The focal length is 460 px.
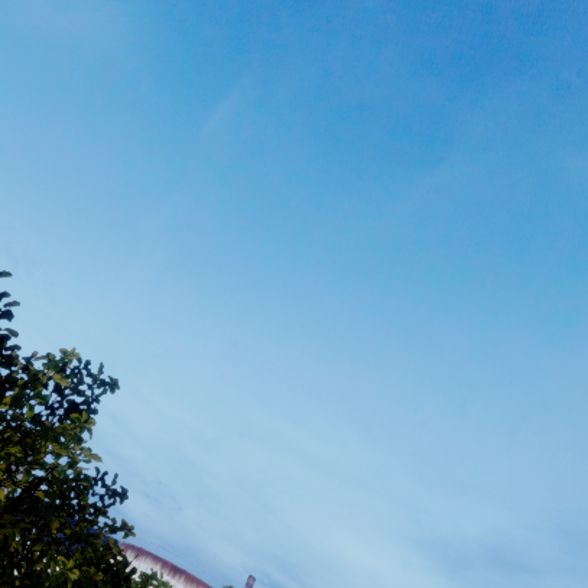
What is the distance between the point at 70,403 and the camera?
20.3 ft

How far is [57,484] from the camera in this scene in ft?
16.0

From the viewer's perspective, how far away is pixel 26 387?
6.13 metres

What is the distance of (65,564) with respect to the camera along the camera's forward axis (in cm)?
485

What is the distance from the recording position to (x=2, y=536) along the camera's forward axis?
468 cm

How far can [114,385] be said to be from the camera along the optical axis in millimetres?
7458
